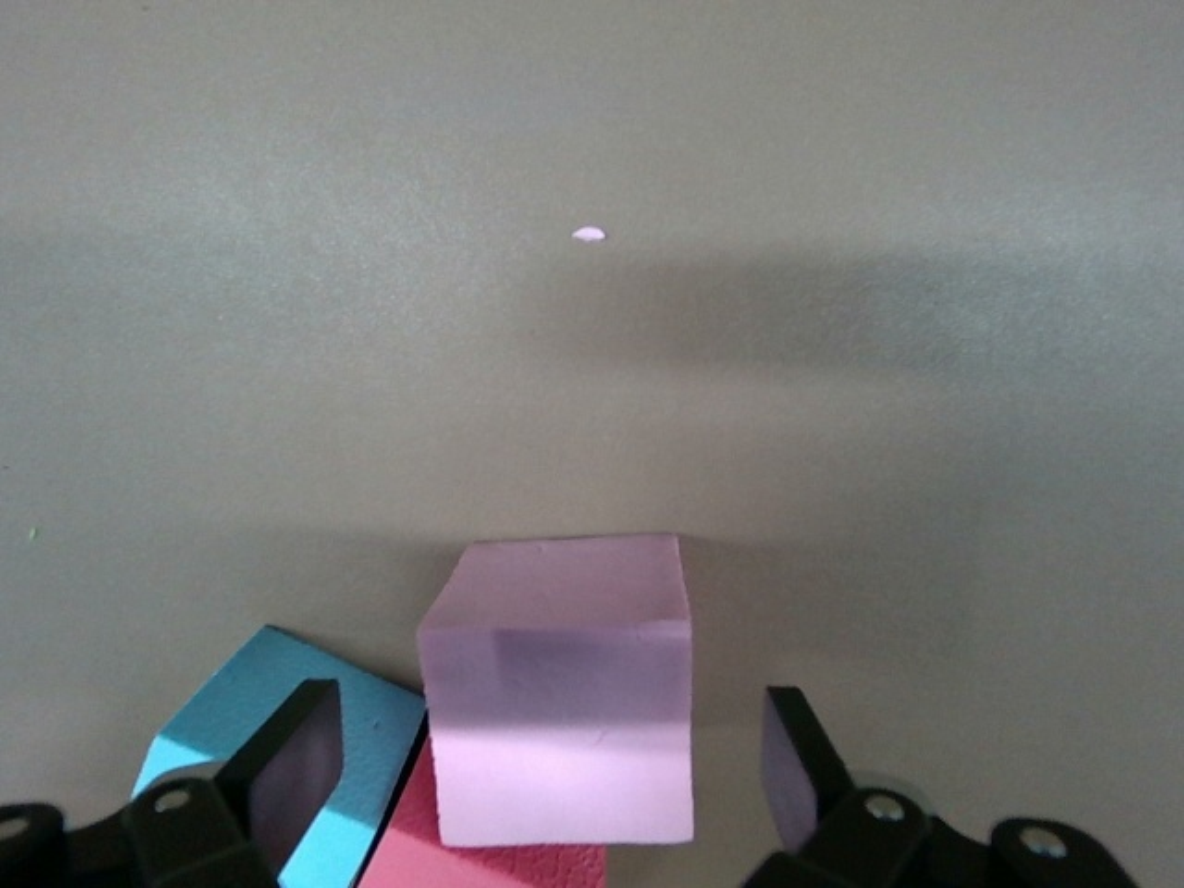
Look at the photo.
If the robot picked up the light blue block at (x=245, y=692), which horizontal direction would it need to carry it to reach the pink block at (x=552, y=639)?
right

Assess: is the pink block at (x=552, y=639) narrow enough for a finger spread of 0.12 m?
yes

